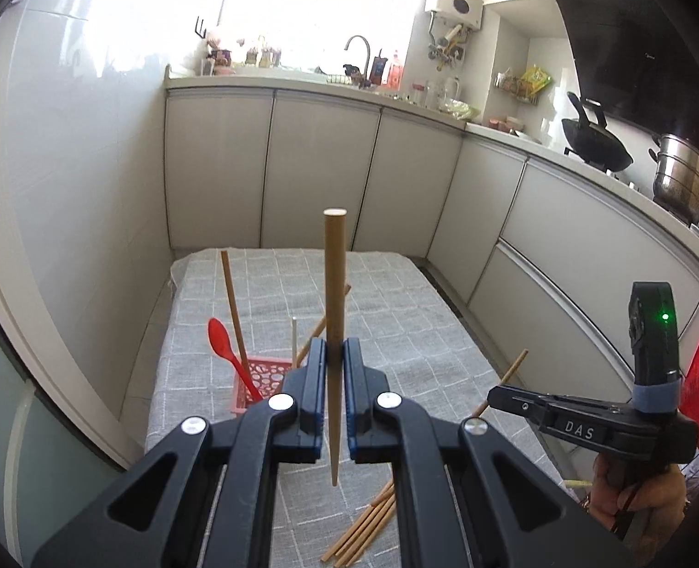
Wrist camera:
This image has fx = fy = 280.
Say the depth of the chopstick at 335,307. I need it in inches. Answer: 4.2 inches
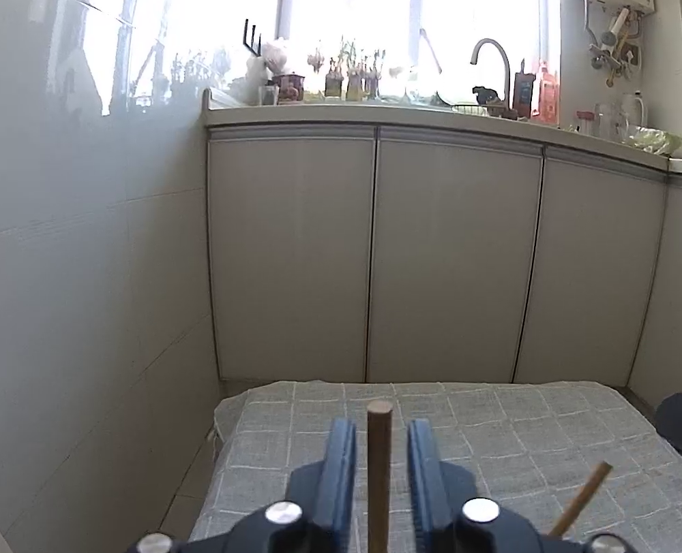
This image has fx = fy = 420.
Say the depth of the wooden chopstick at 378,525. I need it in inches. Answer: 3.9 inches
